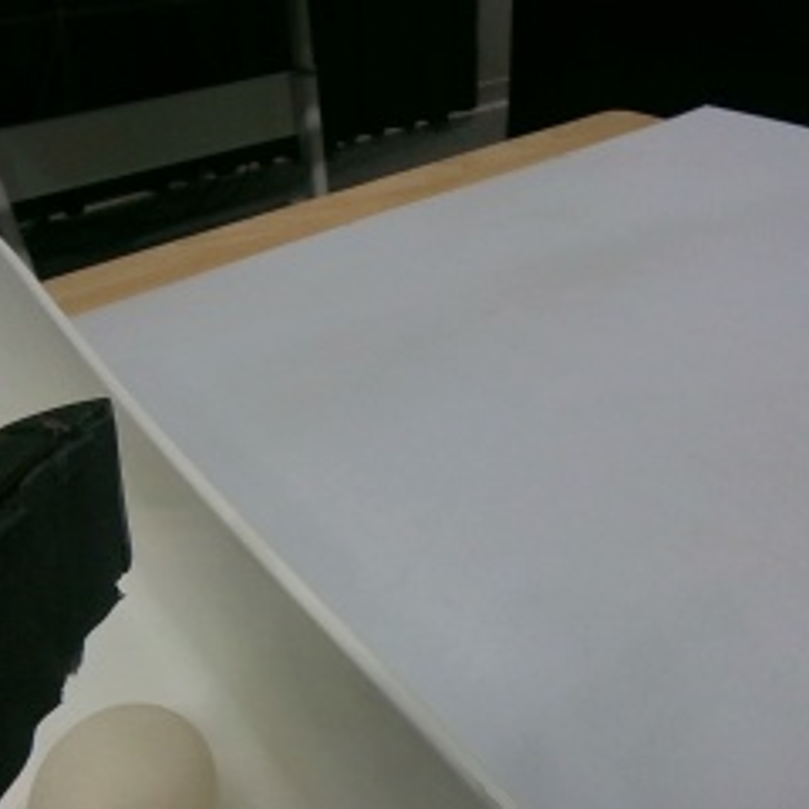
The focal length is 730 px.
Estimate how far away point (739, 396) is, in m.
0.322
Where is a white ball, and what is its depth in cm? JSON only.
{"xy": [133, 760], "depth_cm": 19.5}
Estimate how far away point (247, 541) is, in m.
0.132
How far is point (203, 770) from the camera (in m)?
0.191
